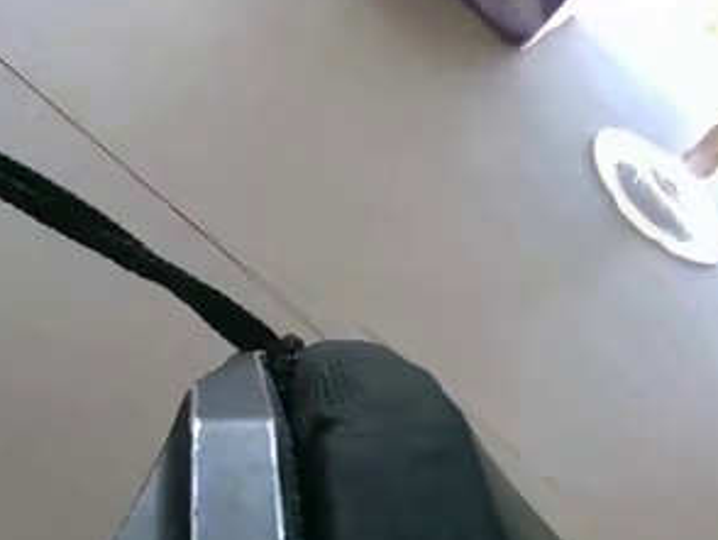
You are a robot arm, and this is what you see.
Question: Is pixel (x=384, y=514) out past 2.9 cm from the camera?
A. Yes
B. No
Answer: A.

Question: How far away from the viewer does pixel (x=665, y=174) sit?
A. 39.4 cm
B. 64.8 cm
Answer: A.

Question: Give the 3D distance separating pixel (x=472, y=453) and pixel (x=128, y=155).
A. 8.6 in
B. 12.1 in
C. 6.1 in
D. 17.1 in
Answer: C.

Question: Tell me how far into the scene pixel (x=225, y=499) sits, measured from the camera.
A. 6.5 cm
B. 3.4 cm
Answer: A.

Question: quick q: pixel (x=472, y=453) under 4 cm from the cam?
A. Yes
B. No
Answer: B.

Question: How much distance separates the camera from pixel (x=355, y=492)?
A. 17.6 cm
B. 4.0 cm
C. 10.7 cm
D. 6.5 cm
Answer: D.

